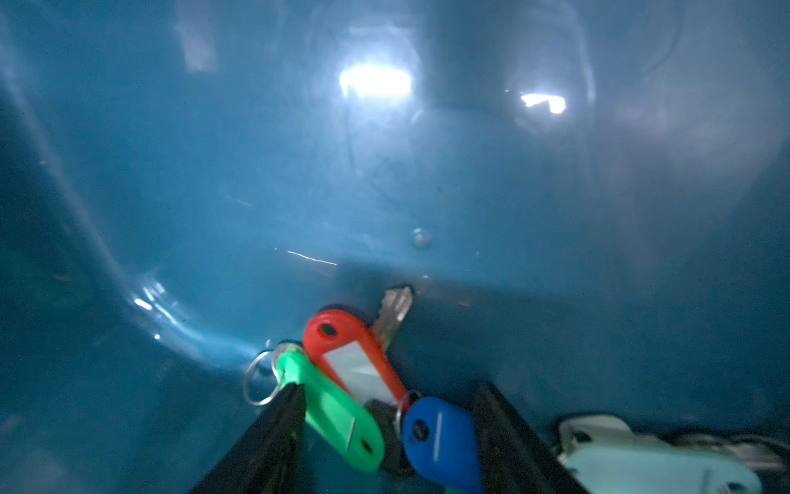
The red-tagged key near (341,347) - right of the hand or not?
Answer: no
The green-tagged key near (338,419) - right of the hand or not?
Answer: no
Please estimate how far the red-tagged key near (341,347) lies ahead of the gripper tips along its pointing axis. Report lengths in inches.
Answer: 0.3 in
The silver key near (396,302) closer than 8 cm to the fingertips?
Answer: yes
